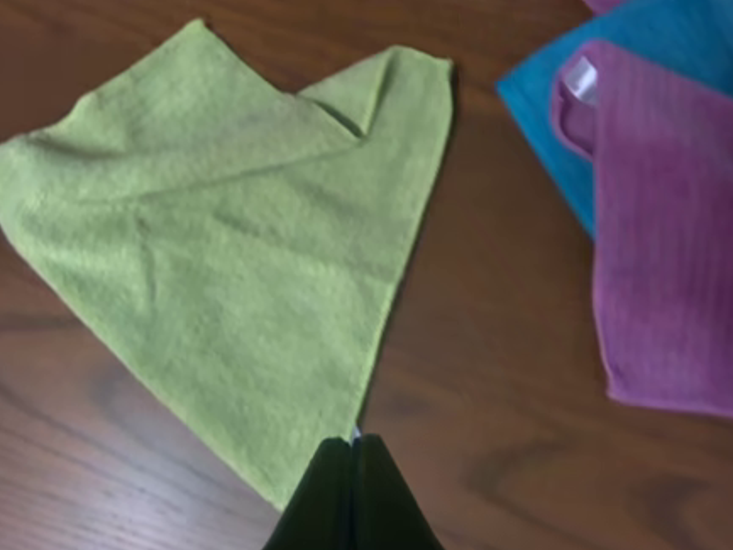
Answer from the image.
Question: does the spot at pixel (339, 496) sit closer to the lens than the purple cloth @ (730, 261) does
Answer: Yes

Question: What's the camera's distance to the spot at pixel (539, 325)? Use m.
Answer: The spot at pixel (539, 325) sits about 0.327m away.

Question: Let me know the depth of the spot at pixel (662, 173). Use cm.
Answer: I'd estimate 30.6cm.

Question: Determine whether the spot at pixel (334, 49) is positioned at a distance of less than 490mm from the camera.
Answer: Yes

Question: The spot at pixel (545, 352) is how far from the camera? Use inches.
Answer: I'd estimate 12.7in.

